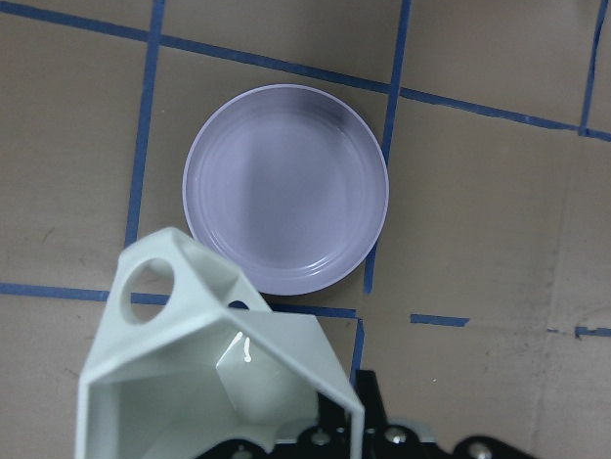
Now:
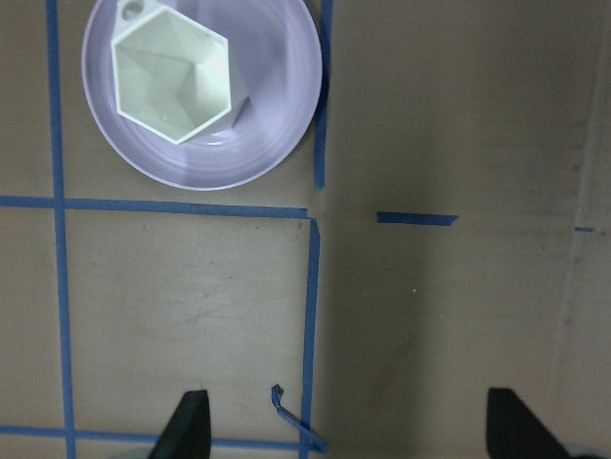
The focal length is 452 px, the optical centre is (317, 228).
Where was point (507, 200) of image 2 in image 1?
[504, 307]
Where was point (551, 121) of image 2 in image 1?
[535, 250]
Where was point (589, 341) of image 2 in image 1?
[553, 417]
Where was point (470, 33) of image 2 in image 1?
[486, 181]
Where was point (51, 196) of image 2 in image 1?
hidden
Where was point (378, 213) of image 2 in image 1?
[411, 315]
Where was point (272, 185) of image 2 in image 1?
[329, 289]
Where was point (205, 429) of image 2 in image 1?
on the gripper
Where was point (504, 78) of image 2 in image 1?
[507, 216]
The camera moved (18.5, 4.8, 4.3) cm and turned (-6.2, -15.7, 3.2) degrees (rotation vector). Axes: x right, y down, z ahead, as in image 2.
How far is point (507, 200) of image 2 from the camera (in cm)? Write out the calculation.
Match in image 1: (504, 307)
Lens distortion: small
With the camera's turn undone = (504, 307) rotated by (6.2, 15.7, -3.2) degrees = (672, 250)
Parallax in x = 672 - 507 = 165 px
Pixels from centre = 672 - 317 = 355 px
Depth = (focal length * move right - pixels from centre * move ahead) / parallax = (452 * 18.5 - 355 * 4.3) / 165 = (8362 - 1526.5) / 165 = 6835.5 / 165 = 41.4 cm
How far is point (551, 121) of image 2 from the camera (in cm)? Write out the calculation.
Match in image 1: (535, 250)
Lens distortion: small
With the camera's turn undone = (535, 250) rotated by (6.2, 15.7, -3.2) degrees = (717, 182)
Parallax in x = 717 - 551 = 166 px
Pixels from centre = 717 - 317 = 400 px
Depth = (focal length * move right - pixels from centre * move ahead) / parallax = (452 * 18.5 - 400 * 4.3) / 166 = (8362 - 1720) / 166 = 6642 / 166 = 40.0 cm
